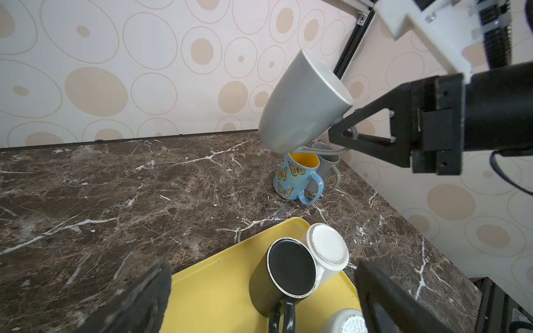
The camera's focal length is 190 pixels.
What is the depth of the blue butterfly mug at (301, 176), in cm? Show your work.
Real span ≈ 11.3 cm
Opposite edges: (278, 169), (323, 183)
Span in the image = √((323 − 278)² + (183 − 169)²) = 47 px
Distance = focal length × real span / span in the image = 190 × 11.3 / 47 = 45.7 cm
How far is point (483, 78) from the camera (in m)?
0.132
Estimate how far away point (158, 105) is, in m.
0.501
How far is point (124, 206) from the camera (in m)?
0.356
